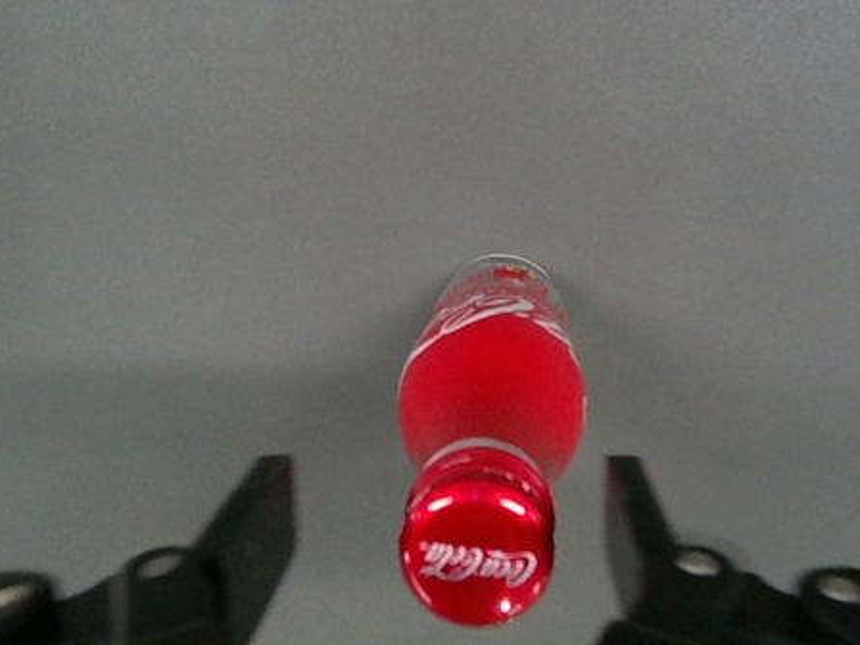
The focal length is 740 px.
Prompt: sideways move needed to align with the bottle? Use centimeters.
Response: 1.1 centimeters to the right.

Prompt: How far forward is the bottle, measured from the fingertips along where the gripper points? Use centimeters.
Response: 1.9 centimeters.

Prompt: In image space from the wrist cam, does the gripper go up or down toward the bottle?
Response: Up.

